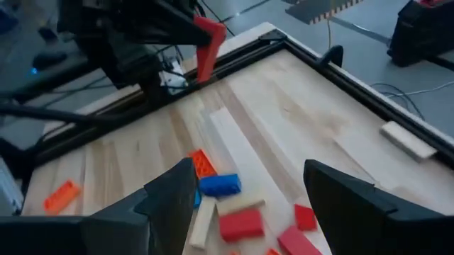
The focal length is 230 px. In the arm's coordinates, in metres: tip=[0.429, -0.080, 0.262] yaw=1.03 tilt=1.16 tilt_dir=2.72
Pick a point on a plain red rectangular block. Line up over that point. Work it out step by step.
Plain red rectangular block: pixel (295, 244)
Going straight down, the gripper lands: below the image
Gap right in the image ≈ 0.010 m
Gap up in the image ≈ 0.042 m
Image right, in the arm's axes = (cos(yaw), sin(yaw)) = (cos(1.03), sin(1.03)) = (0.515, 0.857)
Image up, in the arm's axes = (-sin(yaw), cos(yaw)) = (-0.857, 0.515)
Move = gap right × image right + gap up × image up = 0.010 × (0.515, 0.857) + 0.042 × (-0.857, 0.515) = (-0.031, 0.030) m
Target = tip + move = (0.429, -0.080) + (-0.031, 0.030) = (0.398, -0.050) m
Distance to move = √((-0.031)² + 0.030²) = 0.043 m
Lined up to begin with (within 0.02 m)? 0.043 ≥ 0.02, so no
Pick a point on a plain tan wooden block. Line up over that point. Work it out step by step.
Plain tan wooden block: pixel (206, 212)
Going straight down, the gripper lands: below the image
Gap right in the image ≈ -0.121 m
Gap up in the image ≈ 0.104 m
Image right, in the arm's axes = (cos(yaw), sin(yaw)) = (cos(1.03), sin(1.03)) = (0.515, 0.857)
Image up, in the arm's axes = (-sin(yaw), cos(yaw)) = (-0.857, 0.515)
Move = gap right × image right + gap up × image up = -0.121 × (0.515, 0.857) + 0.104 × (-0.857, 0.515) = (-0.151, -0.050) m
Target = tip + move = (0.429, -0.080) + (-0.151, -0.050) = (0.278, -0.130) m
Distance to move = √((-0.151)² + (-0.050)²) = 0.159 m
Lined up to begin with (within 0.02 m)? 0.159 ≥ 0.02, so no
